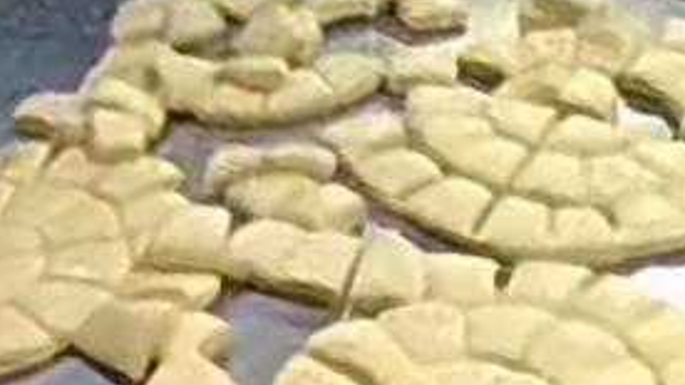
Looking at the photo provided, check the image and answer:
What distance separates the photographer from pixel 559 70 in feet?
3.933

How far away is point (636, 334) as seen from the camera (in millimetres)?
944

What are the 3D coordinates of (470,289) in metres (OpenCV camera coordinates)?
(0.077, 0.058, 0.996)

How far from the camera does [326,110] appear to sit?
117.4cm

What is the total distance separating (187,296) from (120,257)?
7.0 centimetres

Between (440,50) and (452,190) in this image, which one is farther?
(440,50)

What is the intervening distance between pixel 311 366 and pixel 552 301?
150mm

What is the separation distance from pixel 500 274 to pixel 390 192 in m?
0.106

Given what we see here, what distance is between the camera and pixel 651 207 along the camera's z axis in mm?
1054

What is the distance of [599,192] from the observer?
106.8 centimetres

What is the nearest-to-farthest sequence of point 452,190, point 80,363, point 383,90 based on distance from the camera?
point 80,363, point 452,190, point 383,90

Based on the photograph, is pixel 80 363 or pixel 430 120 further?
pixel 430 120

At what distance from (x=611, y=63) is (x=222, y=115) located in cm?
28.5

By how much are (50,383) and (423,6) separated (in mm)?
499

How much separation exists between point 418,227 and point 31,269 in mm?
238

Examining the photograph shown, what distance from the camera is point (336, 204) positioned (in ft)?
3.491

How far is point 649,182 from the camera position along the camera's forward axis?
1079 millimetres

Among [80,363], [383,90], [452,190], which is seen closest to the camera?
[80,363]

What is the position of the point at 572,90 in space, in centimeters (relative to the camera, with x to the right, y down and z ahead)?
(16.4, -7.2, 117.8)

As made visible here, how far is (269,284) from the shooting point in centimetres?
100.4

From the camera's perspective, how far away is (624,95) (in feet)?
3.847

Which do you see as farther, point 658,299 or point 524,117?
point 524,117

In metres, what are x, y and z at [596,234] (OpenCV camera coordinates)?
(0.159, 0.027, 1.032)
